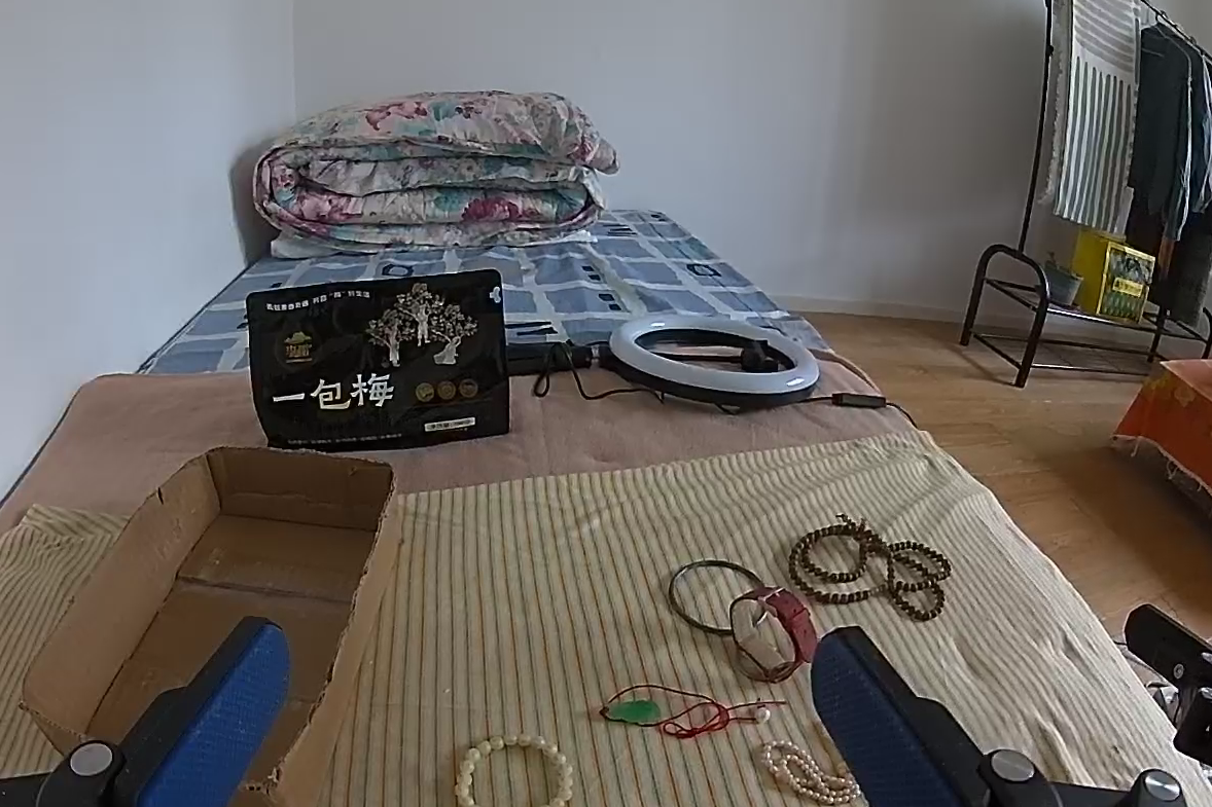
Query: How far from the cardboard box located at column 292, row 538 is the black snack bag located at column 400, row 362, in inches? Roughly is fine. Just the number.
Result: 8
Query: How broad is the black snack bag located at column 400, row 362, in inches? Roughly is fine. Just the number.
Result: 6
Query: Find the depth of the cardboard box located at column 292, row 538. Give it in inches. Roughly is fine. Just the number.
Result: 18
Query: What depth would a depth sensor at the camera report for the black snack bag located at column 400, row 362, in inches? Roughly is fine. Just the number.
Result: 22
